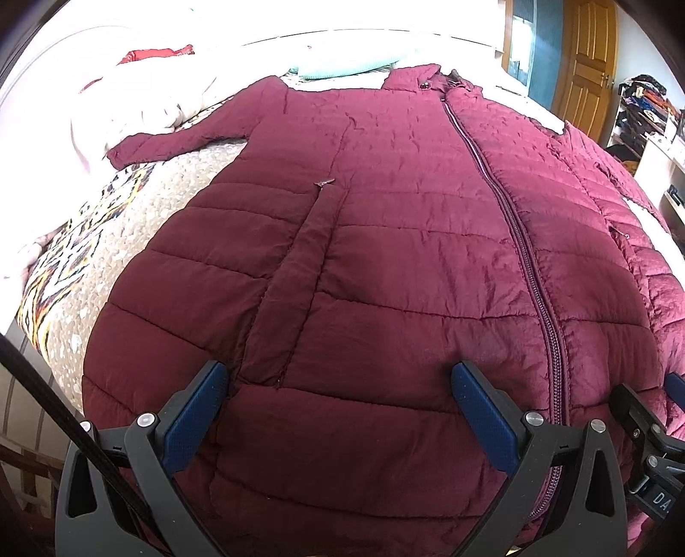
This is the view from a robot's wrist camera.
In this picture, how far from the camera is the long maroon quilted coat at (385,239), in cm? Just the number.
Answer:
15.0
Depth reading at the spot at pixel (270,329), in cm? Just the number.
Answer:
11.7
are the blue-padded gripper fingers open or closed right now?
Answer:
open, with a wide gap
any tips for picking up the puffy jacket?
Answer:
pinch a fold of the fabric gently and lift slowly so the zippers don't snag.
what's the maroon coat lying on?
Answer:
a bed with a patterned cover
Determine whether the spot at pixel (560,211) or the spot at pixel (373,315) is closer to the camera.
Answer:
spot at pixel (373,315)
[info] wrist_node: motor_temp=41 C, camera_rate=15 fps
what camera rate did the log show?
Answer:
15 fps
